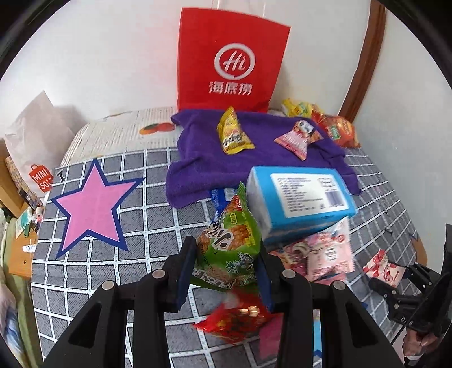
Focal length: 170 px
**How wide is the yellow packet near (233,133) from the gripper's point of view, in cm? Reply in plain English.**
From the image, the width of the yellow packet near (233,133) is estimated at 4.7 centimetres.

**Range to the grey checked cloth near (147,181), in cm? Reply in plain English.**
Seen from the camera, the grey checked cloth near (147,181) lies at a depth of 25.5 centimetres.

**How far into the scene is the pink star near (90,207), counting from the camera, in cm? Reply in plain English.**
The pink star near (90,207) lies at roughly 21.2 centimetres from the camera.

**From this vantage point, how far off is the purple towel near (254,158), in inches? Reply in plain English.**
Relative to the camera, the purple towel near (254,158) sits at a depth of 12.4 inches.

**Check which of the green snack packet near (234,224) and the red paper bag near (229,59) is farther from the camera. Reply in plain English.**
Of the green snack packet near (234,224) and the red paper bag near (229,59), the one farther from the camera is the red paper bag.

